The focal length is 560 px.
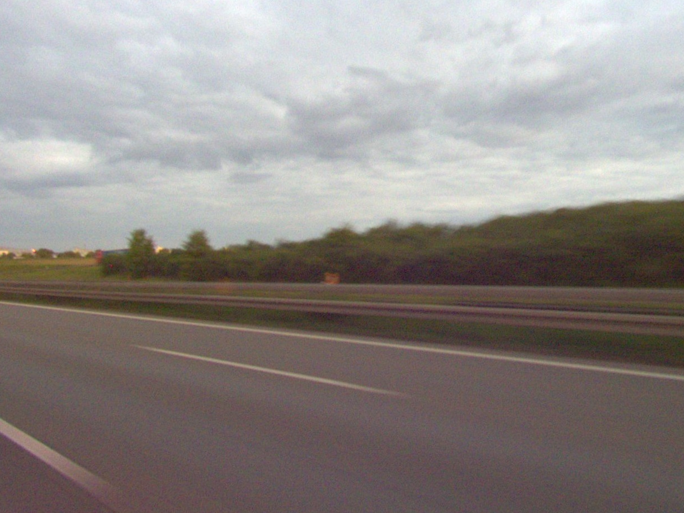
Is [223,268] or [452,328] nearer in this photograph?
[452,328]

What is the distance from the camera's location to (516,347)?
10.5 meters

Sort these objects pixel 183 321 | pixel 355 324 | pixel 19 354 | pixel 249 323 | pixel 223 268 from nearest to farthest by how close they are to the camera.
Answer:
pixel 19 354
pixel 355 324
pixel 249 323
pixel 183 321
pixel 223 268

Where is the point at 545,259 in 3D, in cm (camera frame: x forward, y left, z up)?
(4175, -1567, -19)

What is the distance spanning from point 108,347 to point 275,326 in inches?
190

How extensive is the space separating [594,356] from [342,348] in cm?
485

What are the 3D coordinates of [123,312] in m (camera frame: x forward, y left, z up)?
(23.72, 8.79, -2.22)

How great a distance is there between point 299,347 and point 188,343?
8.84 ft

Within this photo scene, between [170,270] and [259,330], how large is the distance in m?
68.4

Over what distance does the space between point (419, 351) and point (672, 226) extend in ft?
103

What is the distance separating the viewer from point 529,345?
1053cm

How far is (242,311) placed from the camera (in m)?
19.1

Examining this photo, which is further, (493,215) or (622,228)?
(493,215)

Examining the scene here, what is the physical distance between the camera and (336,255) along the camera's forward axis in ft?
188

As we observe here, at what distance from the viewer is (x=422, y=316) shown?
12432 millimetres

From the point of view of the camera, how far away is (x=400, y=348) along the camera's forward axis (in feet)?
36.2

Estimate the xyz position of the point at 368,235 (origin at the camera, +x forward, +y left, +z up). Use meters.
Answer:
(60.79, -2.91, 2.20)

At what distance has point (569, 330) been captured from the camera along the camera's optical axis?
36.4 ft

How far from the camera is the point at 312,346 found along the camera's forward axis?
11691 millimetres

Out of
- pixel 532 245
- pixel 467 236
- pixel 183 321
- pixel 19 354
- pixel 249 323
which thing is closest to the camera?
pixel 19 354

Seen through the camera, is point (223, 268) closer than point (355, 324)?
No

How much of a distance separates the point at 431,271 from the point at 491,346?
3735 cm

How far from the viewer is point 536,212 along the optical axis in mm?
48894
